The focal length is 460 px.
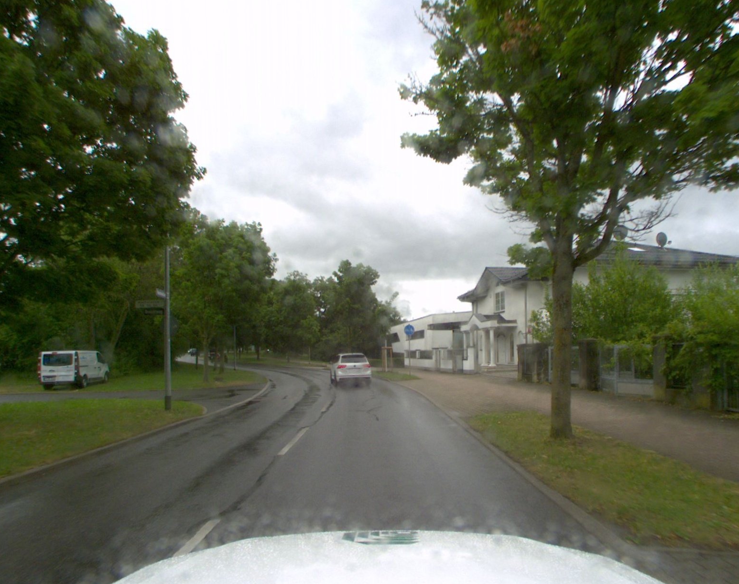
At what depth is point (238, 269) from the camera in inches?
933

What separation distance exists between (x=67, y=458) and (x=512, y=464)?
6640 millimetres

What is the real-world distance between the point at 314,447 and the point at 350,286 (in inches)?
1296

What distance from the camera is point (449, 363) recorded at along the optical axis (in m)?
31.2

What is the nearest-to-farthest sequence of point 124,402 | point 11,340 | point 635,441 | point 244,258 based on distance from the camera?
point 635,441 → point 124,402 → point 244,258 → point 11,340

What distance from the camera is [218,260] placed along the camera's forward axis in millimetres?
26053

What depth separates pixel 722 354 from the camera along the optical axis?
9.34 meters

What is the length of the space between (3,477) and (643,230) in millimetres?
9305

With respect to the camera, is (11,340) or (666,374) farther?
(11,340)

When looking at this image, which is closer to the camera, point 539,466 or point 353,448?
point 539,466

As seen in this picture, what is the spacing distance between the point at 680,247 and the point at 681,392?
83.6 feet

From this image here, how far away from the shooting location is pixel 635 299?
680 inches

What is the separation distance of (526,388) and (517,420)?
714 cm

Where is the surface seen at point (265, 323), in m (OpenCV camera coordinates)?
(-13.53, 4.22, 60.45)

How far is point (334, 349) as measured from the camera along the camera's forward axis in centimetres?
7851

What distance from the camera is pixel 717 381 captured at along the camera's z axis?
9.38m

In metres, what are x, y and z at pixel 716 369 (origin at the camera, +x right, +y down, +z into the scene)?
(7.30, 1.63, 9.55)

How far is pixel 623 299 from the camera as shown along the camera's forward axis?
18.1 metres

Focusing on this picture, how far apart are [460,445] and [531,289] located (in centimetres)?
2573

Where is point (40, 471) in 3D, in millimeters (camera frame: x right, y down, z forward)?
(-4579, 2465, 6212)

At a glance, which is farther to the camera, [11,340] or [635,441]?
[11,340]

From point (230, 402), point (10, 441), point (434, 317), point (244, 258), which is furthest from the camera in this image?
point (434, 317)

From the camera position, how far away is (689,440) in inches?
260
